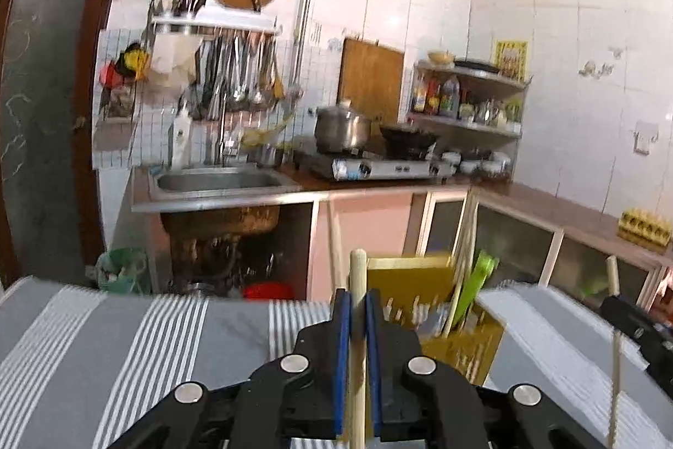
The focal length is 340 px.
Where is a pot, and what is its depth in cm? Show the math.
Location: (340, 127)
Edges: (314, 130), (371, 121)
Size in pixels = √((371 − 314)² + (130 − 121)²) = 58 px
Real size ≈ 24.4 cm
Distance = focal length × real size / size in pixels = 340 × 24.4 / 58 = 143.0 cm
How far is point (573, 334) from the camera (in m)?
0.452
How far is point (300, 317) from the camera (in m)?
0.450
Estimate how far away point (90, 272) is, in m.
1.019
